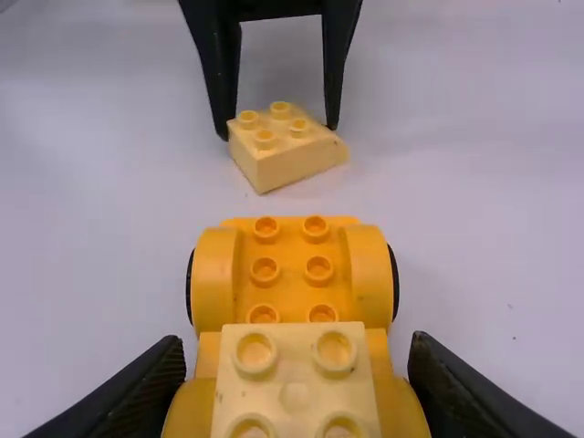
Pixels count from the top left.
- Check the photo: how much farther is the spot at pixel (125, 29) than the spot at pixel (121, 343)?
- 6.4 in
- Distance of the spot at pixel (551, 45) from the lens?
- 9.6 in
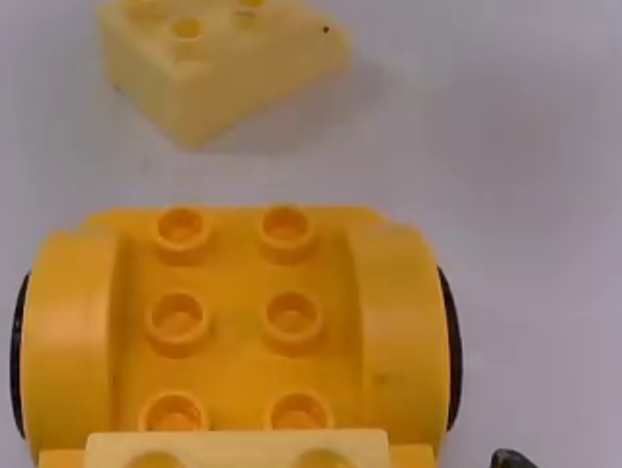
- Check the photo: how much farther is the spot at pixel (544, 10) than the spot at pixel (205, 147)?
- 1.5 in
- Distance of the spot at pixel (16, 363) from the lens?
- 3.9 in
